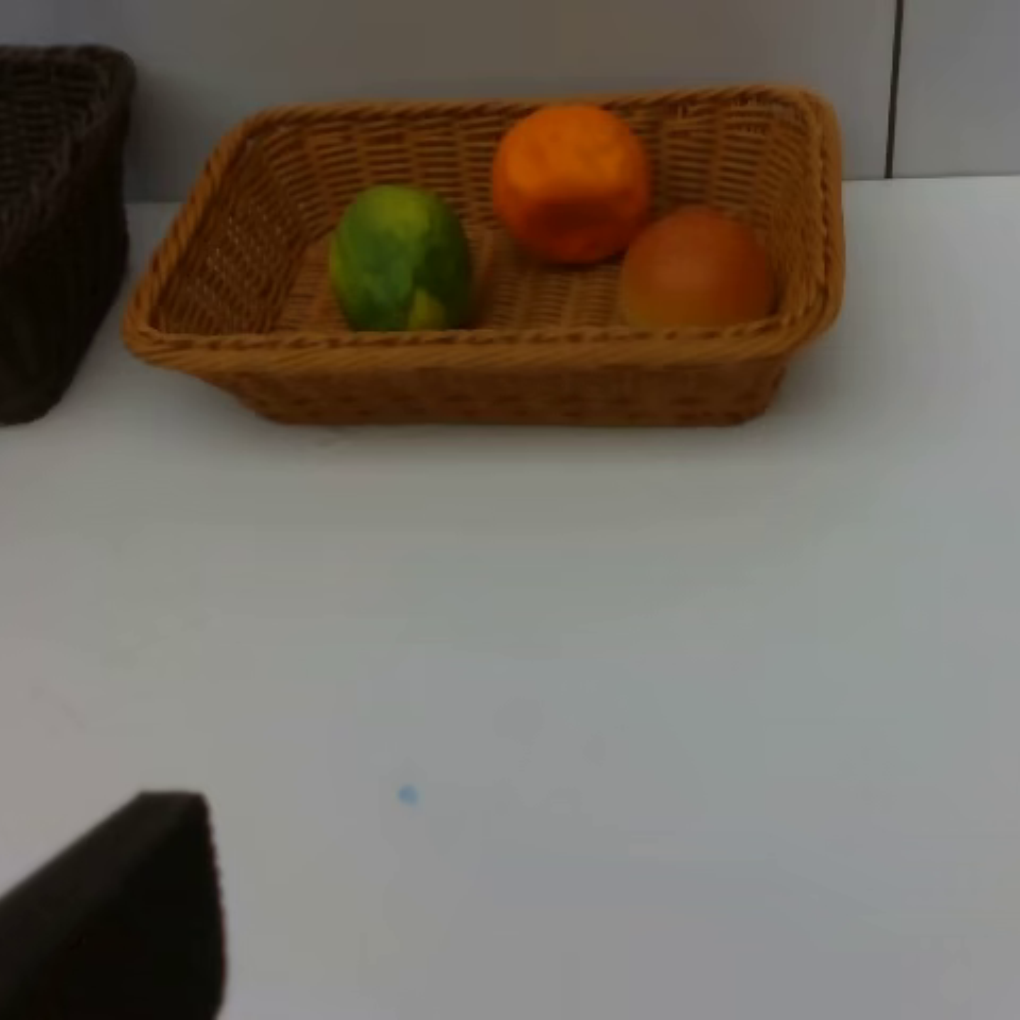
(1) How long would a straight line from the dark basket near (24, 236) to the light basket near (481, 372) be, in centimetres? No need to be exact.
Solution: 20
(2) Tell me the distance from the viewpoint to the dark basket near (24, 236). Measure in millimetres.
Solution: 519
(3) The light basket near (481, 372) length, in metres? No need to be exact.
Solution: 0.29
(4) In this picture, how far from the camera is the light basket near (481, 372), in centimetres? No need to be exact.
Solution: 49
